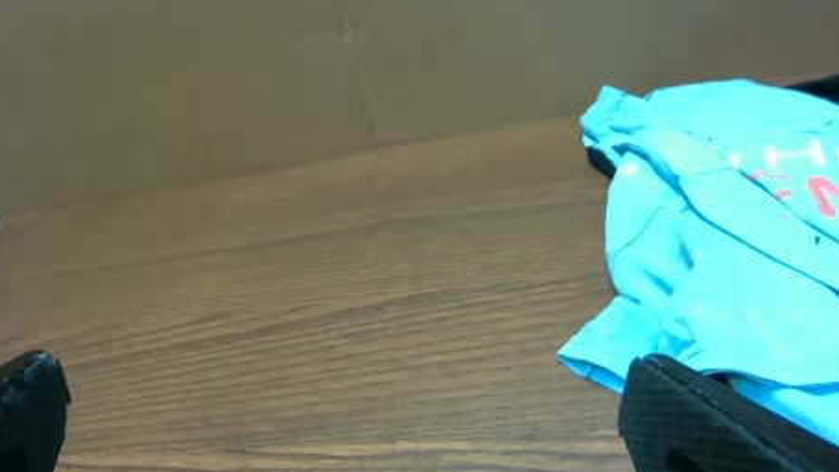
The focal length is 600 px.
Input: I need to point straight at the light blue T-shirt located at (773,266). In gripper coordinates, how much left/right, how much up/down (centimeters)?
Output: right: 21.0 centimeters, then down: 9.5 centimeters
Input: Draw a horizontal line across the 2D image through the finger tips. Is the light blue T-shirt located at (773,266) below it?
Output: no
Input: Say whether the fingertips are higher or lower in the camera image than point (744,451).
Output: higher
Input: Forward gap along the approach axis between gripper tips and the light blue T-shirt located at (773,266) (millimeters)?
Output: approximately 174 millimeters
